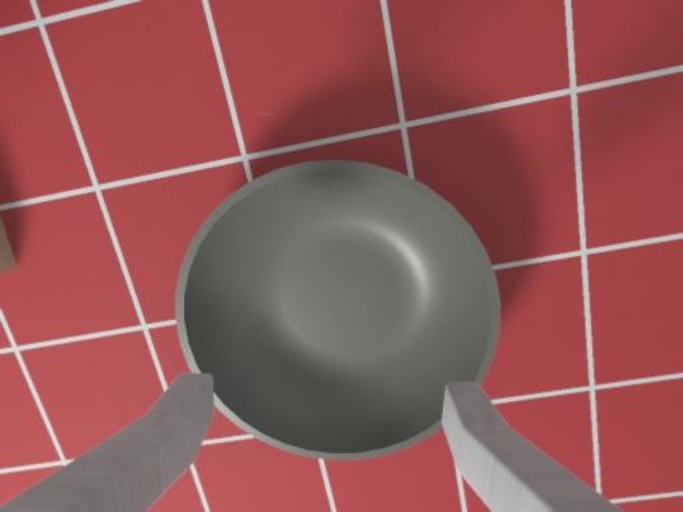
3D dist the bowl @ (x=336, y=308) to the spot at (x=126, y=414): 10.8 centimeters
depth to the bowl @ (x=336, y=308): 18.6 centimeters
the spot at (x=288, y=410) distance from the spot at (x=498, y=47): 15.2 centimeters
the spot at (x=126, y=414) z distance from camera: 21.0 centimeters
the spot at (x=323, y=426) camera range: 18.6 centimeters
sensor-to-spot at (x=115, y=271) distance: 19.1 centimeters
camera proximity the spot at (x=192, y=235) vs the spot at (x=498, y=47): the spot at (x=498, y=47)
